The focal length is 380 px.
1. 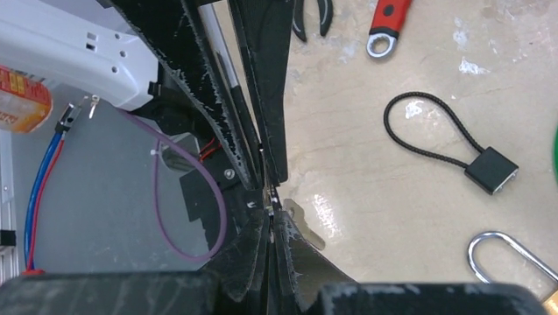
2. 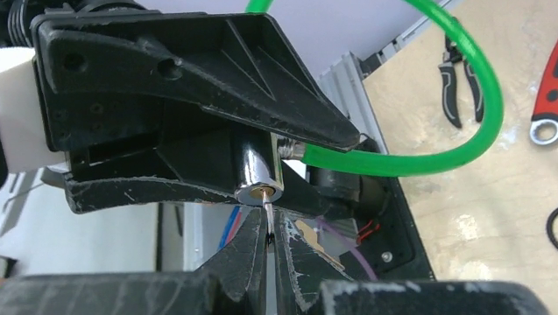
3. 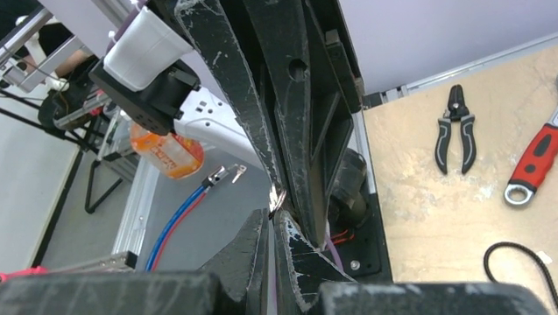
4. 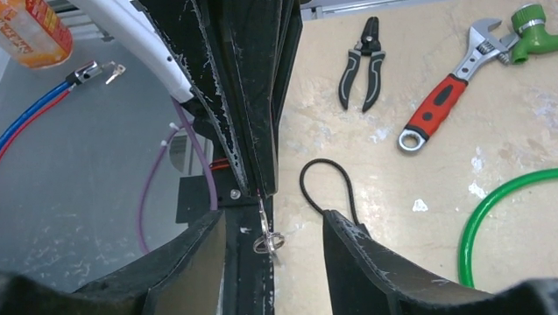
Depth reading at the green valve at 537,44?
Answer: The green valve at 537,44 sits about 19.9 inches away.
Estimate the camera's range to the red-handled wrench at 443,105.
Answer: I'd say 19.5 inches.
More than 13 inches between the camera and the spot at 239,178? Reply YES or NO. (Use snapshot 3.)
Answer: YES
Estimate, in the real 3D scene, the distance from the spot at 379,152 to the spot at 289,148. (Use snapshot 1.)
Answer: About 4.3 inches apart.
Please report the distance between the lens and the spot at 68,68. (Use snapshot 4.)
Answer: That's 26.3 inches.
